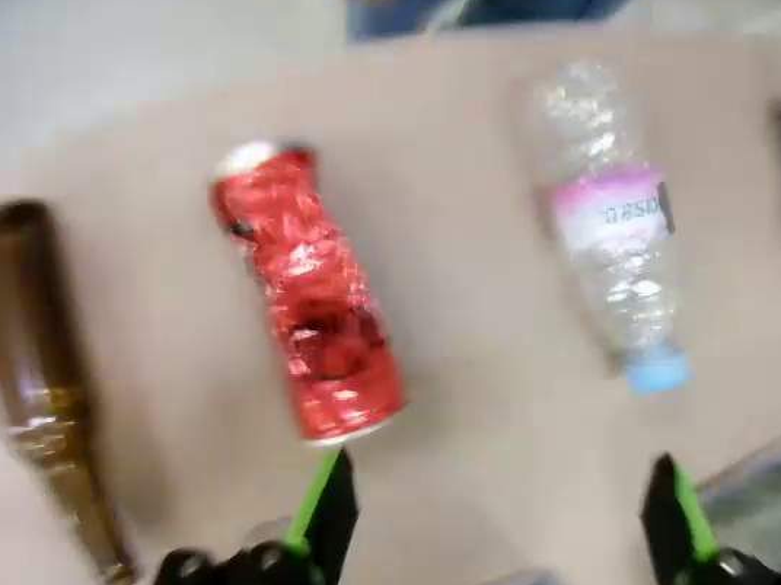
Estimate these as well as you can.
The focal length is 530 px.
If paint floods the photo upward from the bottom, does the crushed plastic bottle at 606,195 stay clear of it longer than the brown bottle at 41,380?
yes
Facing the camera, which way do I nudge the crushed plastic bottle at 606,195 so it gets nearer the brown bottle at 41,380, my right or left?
right
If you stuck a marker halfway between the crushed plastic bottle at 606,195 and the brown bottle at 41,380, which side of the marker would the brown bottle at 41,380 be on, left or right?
left
